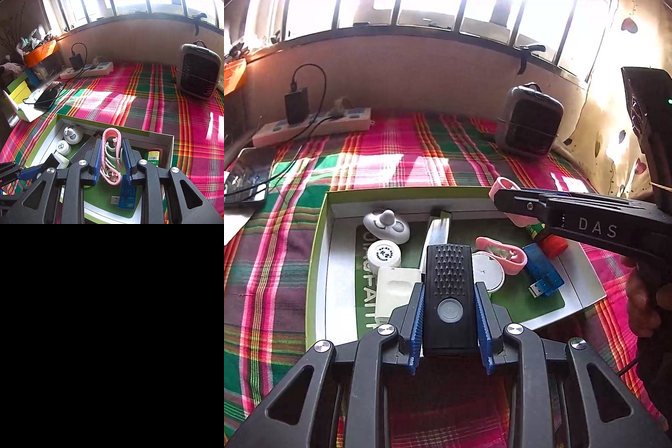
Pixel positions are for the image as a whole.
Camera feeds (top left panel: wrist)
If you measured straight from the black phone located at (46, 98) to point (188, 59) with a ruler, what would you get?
Around 44.0 cm.
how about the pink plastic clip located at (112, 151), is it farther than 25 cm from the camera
No
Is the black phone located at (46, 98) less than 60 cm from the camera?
Yes
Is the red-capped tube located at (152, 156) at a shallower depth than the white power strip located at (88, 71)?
Yes
